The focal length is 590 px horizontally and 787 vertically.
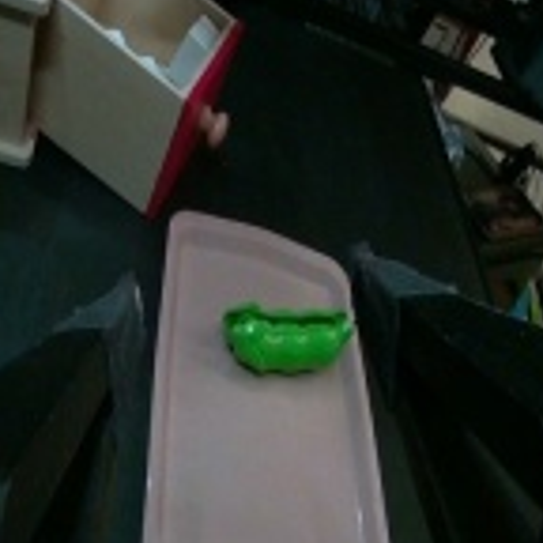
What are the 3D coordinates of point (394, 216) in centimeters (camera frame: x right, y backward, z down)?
(11.7, -57.4, -4.0)

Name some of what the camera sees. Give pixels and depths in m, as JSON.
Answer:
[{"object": "pink tray", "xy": [265, 526], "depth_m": 0.359}, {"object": "pea", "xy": [288, 337], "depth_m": 0.397}]

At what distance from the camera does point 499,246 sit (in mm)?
931

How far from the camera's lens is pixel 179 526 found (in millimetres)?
337

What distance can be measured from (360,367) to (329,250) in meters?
0.101

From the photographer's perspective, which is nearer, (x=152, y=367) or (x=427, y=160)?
(x=152, y=367)

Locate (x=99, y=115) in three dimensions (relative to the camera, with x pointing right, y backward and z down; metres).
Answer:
(-0.123, -0.411, -0.084)

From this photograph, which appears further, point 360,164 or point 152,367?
point 360,164

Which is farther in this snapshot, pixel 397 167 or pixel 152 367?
pixel 397 167

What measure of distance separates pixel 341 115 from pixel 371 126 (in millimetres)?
37

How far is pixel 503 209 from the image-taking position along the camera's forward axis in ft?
3.229

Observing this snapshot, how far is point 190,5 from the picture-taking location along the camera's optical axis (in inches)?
19.13

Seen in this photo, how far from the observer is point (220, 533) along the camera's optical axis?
34.5cm

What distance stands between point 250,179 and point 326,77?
191 mm

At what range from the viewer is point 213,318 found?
1.382 ft

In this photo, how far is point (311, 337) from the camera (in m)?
0.404

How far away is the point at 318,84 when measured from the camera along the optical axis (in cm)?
64.2

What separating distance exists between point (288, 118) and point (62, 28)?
260 mm
